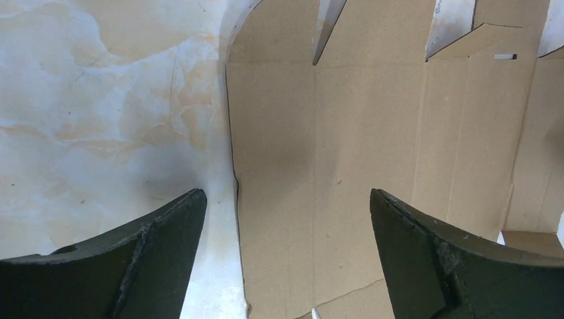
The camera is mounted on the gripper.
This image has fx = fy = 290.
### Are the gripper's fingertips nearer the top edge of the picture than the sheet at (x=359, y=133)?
no

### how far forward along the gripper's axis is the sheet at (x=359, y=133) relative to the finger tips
approximately 5.5 centimetres

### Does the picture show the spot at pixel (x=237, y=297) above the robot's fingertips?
no

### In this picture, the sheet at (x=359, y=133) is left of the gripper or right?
right

